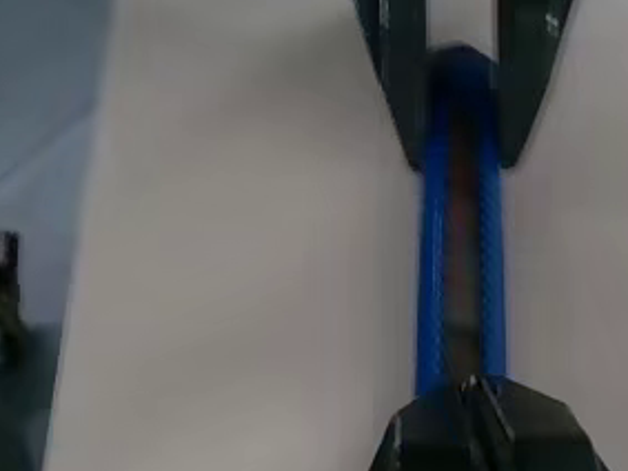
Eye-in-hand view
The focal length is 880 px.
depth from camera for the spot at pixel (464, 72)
roughly 15.3cm

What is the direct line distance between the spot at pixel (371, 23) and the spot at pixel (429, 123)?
roughly 1.8cm

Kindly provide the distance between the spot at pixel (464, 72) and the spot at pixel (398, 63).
roughly 1.6cm

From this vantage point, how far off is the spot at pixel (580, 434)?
roughly 7.1cm

